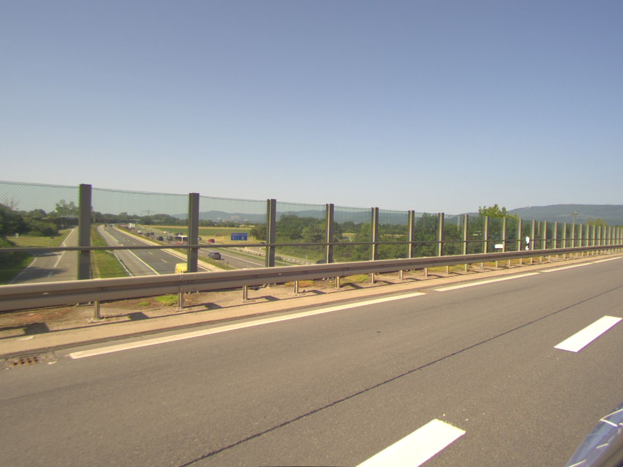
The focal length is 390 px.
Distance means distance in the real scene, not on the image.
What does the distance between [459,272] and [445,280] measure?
7.41 ft

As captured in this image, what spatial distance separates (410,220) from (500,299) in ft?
16.5

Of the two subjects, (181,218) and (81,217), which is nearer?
(81,217)

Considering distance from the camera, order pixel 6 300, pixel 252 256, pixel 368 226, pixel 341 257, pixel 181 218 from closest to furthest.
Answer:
pixel 6 300 → pixel 181 218 → pixel 252 256 → pixel 341 257 → pixel 368 226

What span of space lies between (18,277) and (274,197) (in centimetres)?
516

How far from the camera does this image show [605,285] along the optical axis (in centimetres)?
1150

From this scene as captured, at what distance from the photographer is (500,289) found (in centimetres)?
1030

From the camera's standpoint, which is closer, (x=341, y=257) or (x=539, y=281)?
(x=341, y=257)

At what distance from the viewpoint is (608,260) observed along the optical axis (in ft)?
73.6

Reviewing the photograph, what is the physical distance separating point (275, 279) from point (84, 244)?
342 centimetres

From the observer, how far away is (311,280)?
9.61 m

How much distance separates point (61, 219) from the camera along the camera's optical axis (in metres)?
6.40

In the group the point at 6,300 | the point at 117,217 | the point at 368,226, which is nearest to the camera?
the point at 6,300

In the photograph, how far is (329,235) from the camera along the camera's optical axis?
35.0ft

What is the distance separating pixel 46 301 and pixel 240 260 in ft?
13.7

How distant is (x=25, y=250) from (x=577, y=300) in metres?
10.9

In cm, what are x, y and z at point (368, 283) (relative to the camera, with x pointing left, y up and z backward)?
(-147, -126, -1009)

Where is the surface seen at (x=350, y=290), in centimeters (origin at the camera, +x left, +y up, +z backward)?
(-91, -128, -905)

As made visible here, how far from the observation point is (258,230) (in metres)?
9.15

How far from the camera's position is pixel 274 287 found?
8962 millimetres

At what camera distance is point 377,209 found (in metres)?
11.9

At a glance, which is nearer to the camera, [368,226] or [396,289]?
[396,289]

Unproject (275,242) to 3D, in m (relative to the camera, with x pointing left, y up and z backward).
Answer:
(0.86, -0.20, -9.26)
